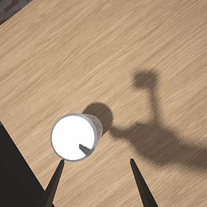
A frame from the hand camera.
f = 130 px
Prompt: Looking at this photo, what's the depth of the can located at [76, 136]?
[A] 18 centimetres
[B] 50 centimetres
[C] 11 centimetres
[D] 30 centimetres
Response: A

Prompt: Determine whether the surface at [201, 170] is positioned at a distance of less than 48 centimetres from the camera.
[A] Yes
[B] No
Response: A

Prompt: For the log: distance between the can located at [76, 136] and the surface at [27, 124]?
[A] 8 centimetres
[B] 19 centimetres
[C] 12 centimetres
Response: B

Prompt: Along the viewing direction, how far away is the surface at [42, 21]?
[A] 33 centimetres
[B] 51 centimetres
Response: A

